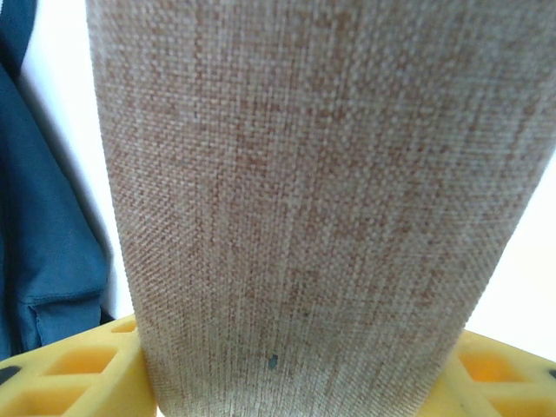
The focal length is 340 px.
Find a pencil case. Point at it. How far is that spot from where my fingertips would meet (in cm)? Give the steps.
Where the fingertips would meet: at (281, 330), depth ≈ 9.4 cm
Pencil case: at (304, 174), depth ≈ 4.7 cm
Forward = object depth - fingertip depth = 4.7 - 9.4 = -4.7 cm
Right of the fingertips ≈ 0.2 cm
Down from the fingertips ≈ -3.9 cm
Total distance = √(forward² + right² + down²) = √((-4.7)² + 0.2² + (-3.9)²) = 6.1 cm
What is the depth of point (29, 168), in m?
0.211
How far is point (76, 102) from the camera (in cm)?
20.1
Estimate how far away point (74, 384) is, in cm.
5.9
